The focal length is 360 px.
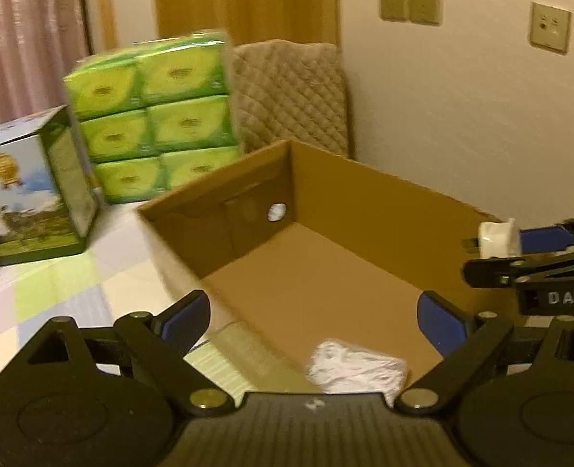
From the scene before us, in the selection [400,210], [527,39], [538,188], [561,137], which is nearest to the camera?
[400,210]

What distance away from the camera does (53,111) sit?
425mm

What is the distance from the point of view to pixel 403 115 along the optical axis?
83.8cm

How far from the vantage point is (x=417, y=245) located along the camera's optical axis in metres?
0.36

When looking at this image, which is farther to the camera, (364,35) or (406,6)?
(364,35)

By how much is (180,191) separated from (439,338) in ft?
1.00

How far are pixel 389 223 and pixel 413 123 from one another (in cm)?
55.7

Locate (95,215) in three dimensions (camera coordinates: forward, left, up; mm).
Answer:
(550, 326, 25)

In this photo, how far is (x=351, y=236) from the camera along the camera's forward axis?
0.44m

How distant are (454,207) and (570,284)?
190 mm

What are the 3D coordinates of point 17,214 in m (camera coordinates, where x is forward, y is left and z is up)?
(0.421, 0.398, 0.019)

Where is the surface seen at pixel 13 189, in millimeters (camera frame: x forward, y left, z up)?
(398, 388, 52)

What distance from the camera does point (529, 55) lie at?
51.9 centimetres

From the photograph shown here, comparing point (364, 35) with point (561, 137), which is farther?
point (364, 35)

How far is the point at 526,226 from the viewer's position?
69.9 centimetres

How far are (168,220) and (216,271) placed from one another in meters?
0.10

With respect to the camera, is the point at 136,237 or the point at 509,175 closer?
the point at 136,237

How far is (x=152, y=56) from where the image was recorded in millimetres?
444

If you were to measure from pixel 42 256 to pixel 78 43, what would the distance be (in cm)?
104.0

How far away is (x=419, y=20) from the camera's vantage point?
669mm

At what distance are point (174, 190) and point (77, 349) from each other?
0.987 ft

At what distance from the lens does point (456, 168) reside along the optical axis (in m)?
0.79

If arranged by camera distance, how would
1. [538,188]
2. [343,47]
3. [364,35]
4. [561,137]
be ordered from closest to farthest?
[561,137]
[538,188]
[364,35]
[343,47]
